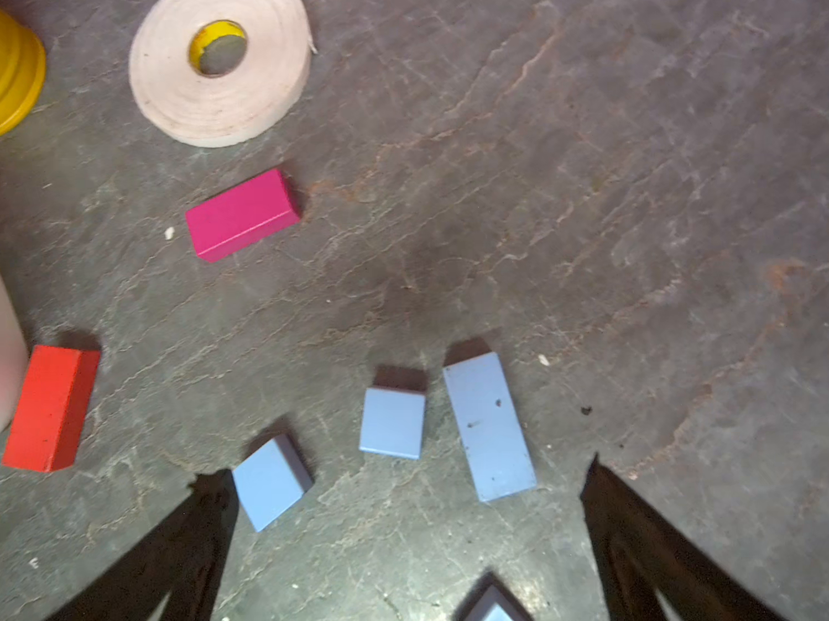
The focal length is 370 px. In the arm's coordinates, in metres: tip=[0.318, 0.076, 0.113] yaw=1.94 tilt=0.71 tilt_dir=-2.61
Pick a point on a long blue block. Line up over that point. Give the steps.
Long blue block: at (489, 425)
Going straight down, the gripper lands at: (434, 435)
Error right in the image ≈ 0.027 m
Error up in the image ≈ 0.006 m
Image right, in the arm's axes = (cos(yaw), sin(yaw)) = (cos(1.94), sin(1.94)) = (-0.361, 0.933)
Image up, in the arm's axes = (-sin(yaw), cos(yaw)) = (-0.933, -0.361)
Move = error right * image right + error up * image up = 0.027 * (-0.361, 0.933) + 0.006 * (-0.933, -0.361) = (-0.015, 0.023) m
Target = tip + move = (0.318, 0.076) + (-0.015, 0.023) = (0.303, 0.099) m
Distance to move = sqrt((-0.015)^2 + 0.023^2) = 0.027 m
Lined up before the move (within 0.02 m)? 0.027 >= 0.02, so no
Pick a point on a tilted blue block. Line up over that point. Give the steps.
Tilted blue block: at (273, 483)
Going straight down, the gripper lands at: (434, 435)
Error right in the image ≈ -0.078 m
Error up in the image ≈ -0.021 m
Image right, in the arm's axes = (cos(yaw), sin(yaw)) = (cos(1.94), sin(1.94)) = (-0.361, 0.933)
Image up, in the arm's axes = (-sin(yaw), cos(yaw)) = (-0.933, -0.361)
Move = error right * image right + error up * image up = -0.078 * (-0.361, 0.933) + (-0.021) * (-0.933, -0.361) = (0.048, -0.065) m
Target = tip + move = (0.318, 0.076) + (0.048, -0.065) = (0.366, 0.011) m
Distance to move = sqrt(0.048^2 + (-0.065)^2) = 0.081 m
Lined up before the move (within 0.02 m)? 0.081 >= 0.02, so no
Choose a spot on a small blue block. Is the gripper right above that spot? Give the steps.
Small blue block: at (390, 423)
Going straight down, the gripper lands at: (434, 435)
Error right in the image ≈ -0.020 m
Error up in the image ≈ 0.006 m
Image right, in the arm's axes = (cos(yaw), sin(yaw)) = (cos(1.94), sin(1.94)) = (-0.361, 0.933)
Image up, in the arm's axes = (-sin(yaw), cos(yaw)) = (-0.933, -0.361)
Move = error right * image right + error up * image up = -0.020 * (-0.361, 0.933) + 0.006 * (-0.933, -0.361) = (0.002, -0.021) m
Target = tip + move = (0.318, 0.076) + (0.002, -0.021) = (0.320, 0.055) m
Distance to move = sqrt(0.002^2 + (-0.021)^2) = 0.021 m
Lined up (within 0.02 m)? 0.021 >= 0.02, so no
